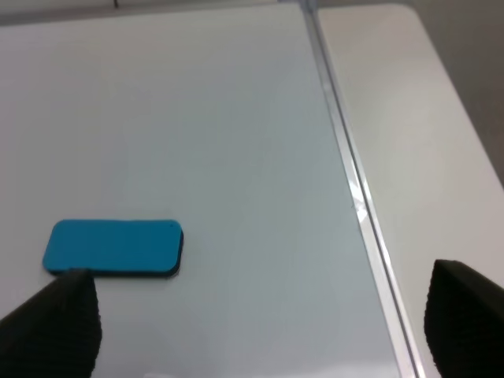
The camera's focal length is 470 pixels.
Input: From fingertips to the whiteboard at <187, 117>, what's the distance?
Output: about 15.2 inches
